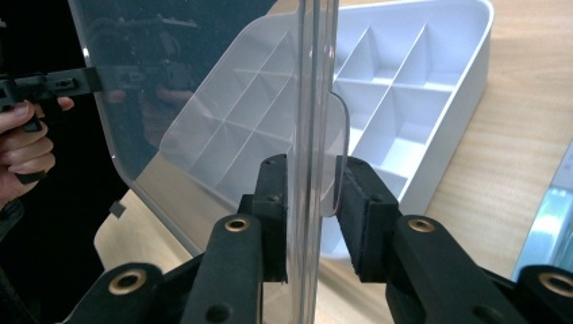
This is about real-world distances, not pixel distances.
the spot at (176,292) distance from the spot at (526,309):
7 centimeters
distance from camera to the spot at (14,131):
27 centimeters
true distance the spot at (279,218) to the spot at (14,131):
32 centimeters
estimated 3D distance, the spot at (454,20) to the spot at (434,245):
26 centimeters
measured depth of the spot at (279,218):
7 centimeters
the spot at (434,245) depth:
6 centimeters
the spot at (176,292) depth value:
6 centimeters
